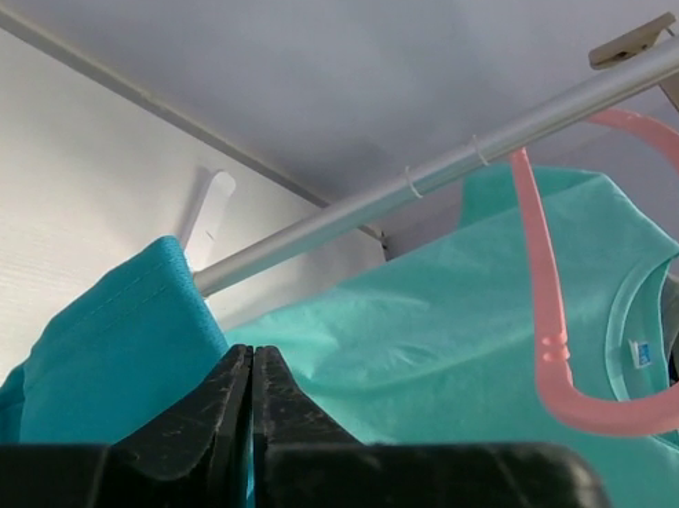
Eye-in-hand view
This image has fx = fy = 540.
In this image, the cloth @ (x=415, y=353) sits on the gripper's right.
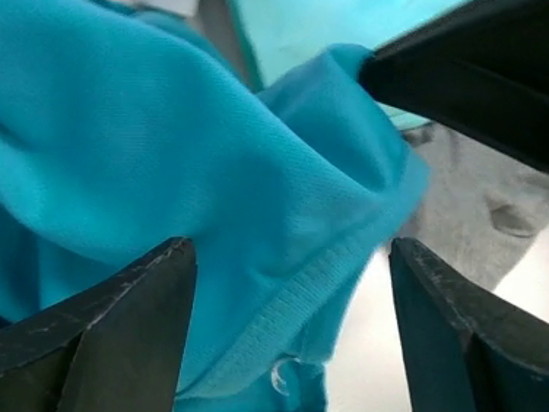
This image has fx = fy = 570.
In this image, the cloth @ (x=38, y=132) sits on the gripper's left.
